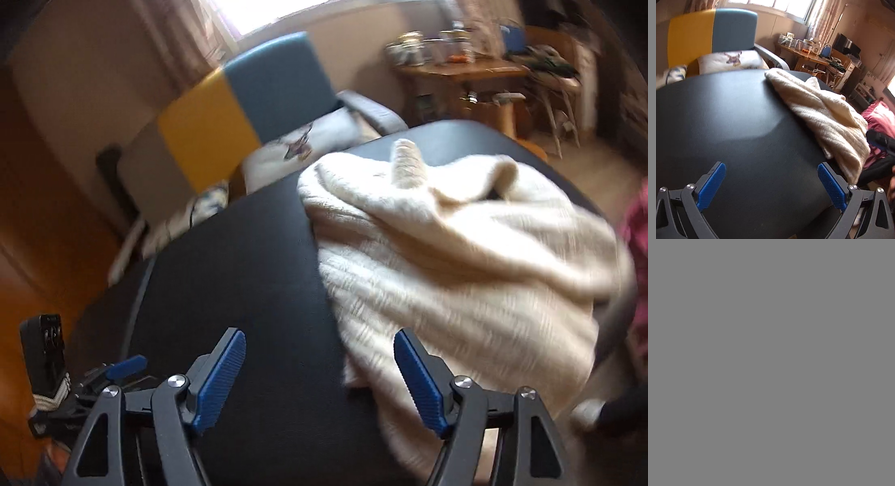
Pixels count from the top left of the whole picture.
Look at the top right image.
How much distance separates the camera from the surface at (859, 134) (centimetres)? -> 29.8
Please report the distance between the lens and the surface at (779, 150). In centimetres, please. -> 24.6
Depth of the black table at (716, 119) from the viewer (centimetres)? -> 24.5
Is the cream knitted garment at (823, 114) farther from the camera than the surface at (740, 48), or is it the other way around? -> surface at (740, 48)
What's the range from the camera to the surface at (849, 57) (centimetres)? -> 161.6
